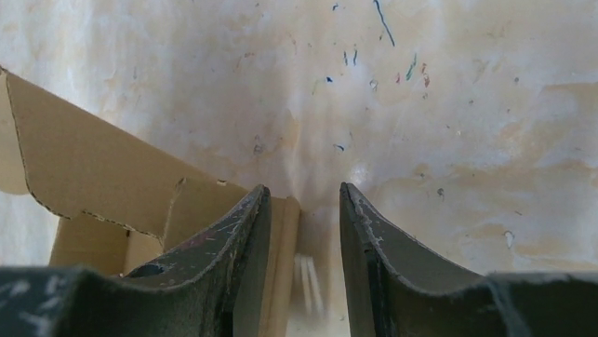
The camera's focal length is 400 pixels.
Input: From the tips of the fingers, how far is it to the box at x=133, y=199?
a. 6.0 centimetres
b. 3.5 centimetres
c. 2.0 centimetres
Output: a
